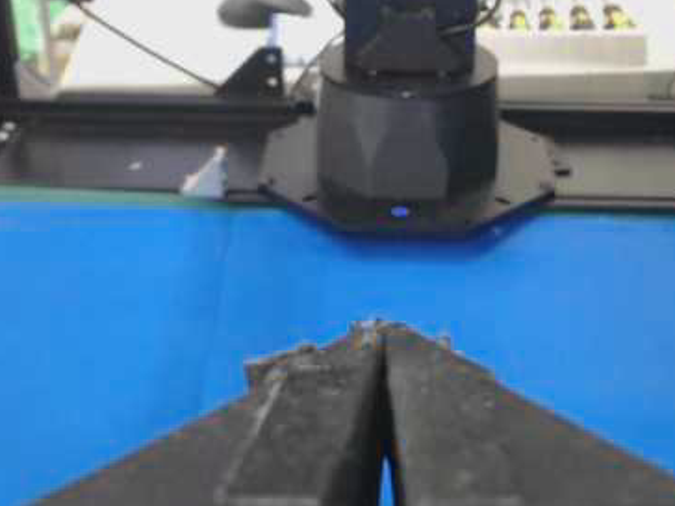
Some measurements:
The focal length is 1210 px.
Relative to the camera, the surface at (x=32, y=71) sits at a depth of 108.5 centimetres.
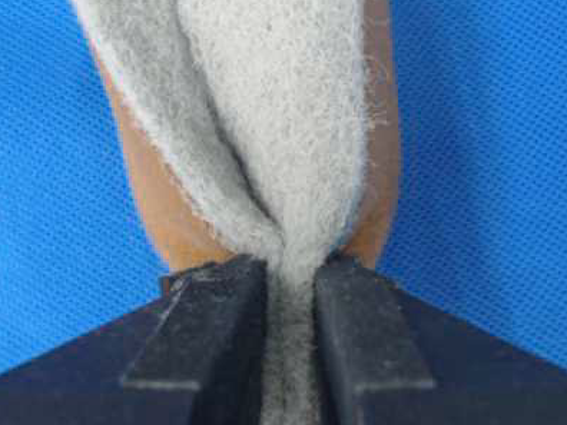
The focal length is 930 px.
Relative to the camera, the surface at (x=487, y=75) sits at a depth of 20.1 centimetres.
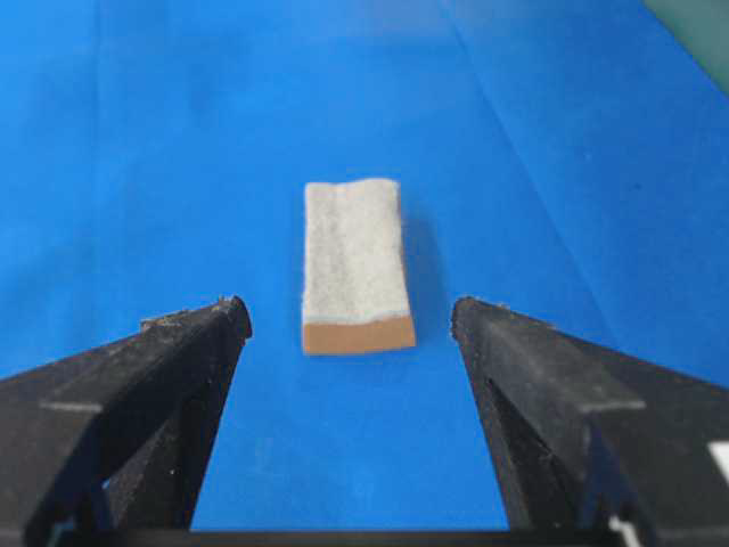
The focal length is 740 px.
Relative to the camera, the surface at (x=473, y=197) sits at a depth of 47.4 centimetres.
